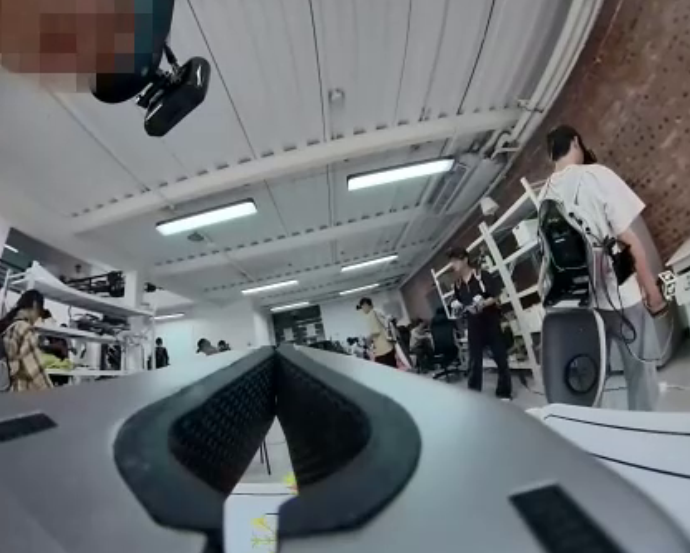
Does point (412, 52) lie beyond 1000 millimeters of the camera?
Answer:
Yes.
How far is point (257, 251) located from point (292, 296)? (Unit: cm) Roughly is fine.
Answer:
162 centimeters.
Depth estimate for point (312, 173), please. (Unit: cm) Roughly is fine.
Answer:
276 centimeters.
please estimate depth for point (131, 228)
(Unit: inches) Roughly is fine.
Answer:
103 inches.
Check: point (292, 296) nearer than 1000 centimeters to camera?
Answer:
Yes.
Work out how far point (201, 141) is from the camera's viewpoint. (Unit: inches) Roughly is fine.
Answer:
71 inches.
